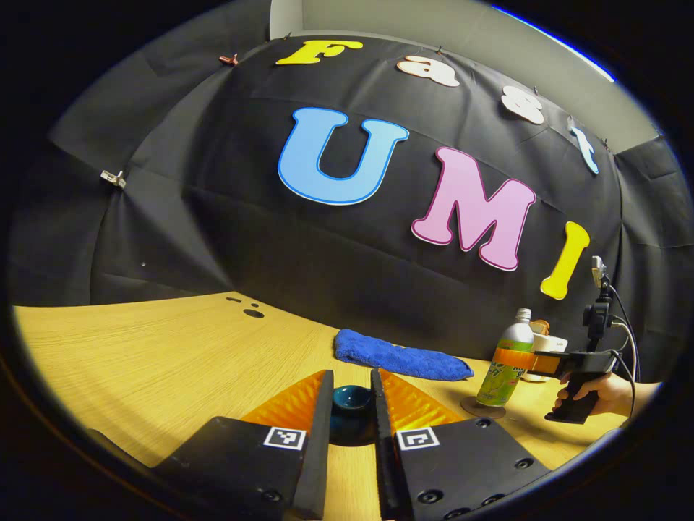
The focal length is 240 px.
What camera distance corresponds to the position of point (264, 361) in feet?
1.00

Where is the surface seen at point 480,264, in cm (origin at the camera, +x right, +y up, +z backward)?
(37.1, -1.0, -56.9)

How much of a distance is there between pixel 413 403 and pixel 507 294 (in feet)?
2.16

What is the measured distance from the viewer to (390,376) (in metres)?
0.13

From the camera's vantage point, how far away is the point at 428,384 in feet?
1.19

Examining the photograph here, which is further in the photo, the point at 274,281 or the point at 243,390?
the point at 274,281

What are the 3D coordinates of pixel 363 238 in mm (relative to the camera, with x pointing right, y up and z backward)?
(41, 63, -578)

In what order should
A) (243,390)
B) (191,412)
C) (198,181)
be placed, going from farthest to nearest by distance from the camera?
(198,181) > (243,390) > (191,412)

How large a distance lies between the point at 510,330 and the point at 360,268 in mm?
390

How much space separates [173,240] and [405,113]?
81.5 centimetres

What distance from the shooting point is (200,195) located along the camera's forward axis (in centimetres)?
55.9

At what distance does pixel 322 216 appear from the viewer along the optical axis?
0.58m

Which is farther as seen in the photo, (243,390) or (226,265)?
(226,265)

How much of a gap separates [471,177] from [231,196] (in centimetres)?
68.1

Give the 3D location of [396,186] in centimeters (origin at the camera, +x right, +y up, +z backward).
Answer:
(13.0, 22.3, -57.3)

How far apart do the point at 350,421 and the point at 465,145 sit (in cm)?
77.8

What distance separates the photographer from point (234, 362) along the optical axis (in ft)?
0.87

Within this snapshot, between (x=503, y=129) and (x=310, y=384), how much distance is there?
3.189ft

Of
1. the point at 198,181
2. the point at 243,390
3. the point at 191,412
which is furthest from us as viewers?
the point at 198,181

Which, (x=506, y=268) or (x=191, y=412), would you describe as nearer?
(x=191, y=412)

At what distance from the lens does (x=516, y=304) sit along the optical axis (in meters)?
0.57

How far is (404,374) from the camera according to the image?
39.1 cm

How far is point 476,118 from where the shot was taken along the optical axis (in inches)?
22.38
